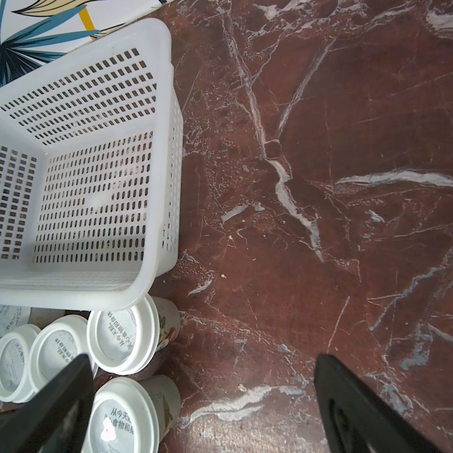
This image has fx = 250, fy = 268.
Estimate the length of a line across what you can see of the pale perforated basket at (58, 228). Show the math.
Actual size ~ 27.1 cm
Opposite edges: (51, 307), (63, 56)
Size in the image = sqrt((63 - 51)**2 + (307 - 56)**2) = 251 px
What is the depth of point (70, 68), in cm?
30.7
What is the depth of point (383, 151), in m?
0.240
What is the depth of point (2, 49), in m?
0.533
